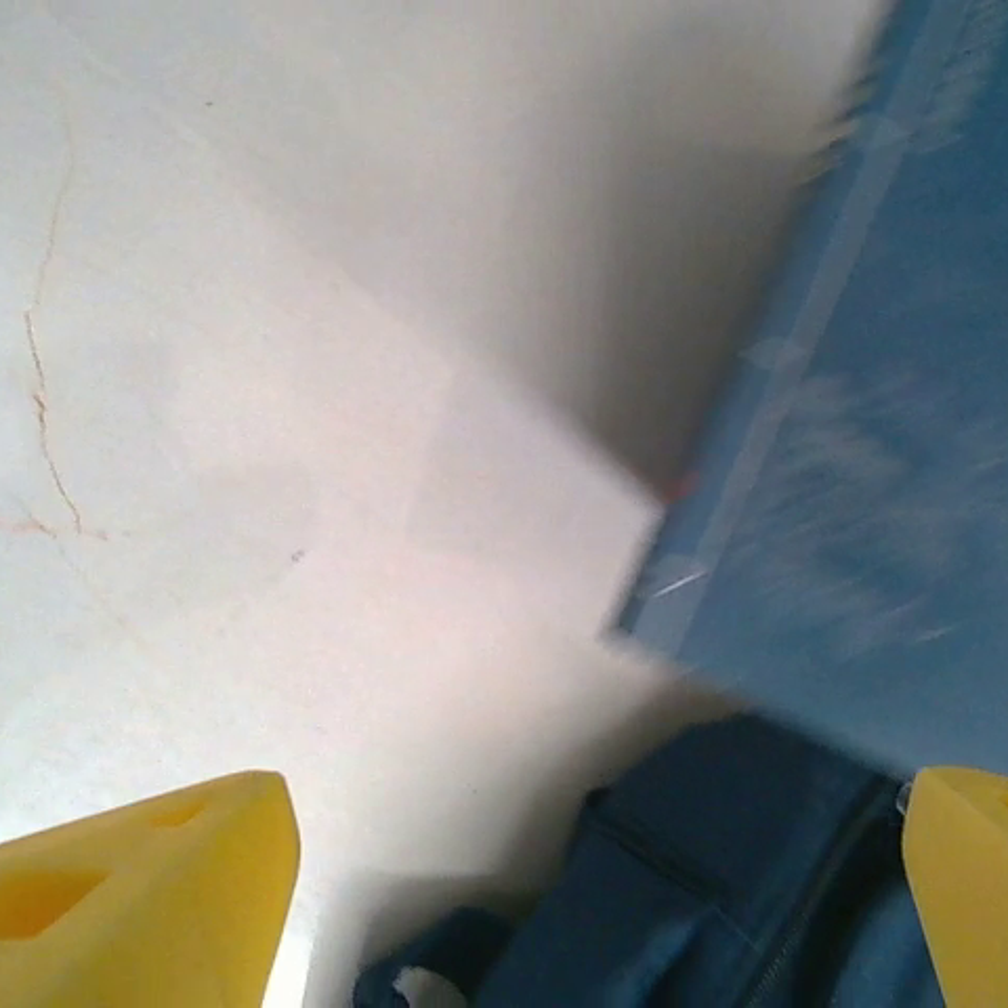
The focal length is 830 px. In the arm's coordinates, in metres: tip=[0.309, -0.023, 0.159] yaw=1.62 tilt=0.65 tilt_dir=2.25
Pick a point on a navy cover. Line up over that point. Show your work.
Navy cover: pixel (964, 423)
Where the gripper would land: (321, 589)
Gap right in the picture ≈ 0.105 m
Gap up in the picture ≈ 0.041 m
Picture right, in the arm's axes = (cos(yaw), sin(yaw)) = (cos(1.62), sin(1.62)) = (-0.049, 0.999)
Picture up, in the arm's axes = (-sin(yaw), cos(yaw)) = (-0.999, -0.049)
Move = gap right × picture right + gap up × picture up = 0.105 × (-0.049, 0.999) + 0.041 × (-0.999, -0.049) = (-0.046, 0.103) m
Goal = tip + move = (0.309, -0.023) + (-0.046, 0.103) = (0.263, 0.080) m
Length of the move = √((-0.046)² + 0.103²) = 0.113 m
Lined up already (within 0.02 m)? 0.113 ≥ 0.02, so no
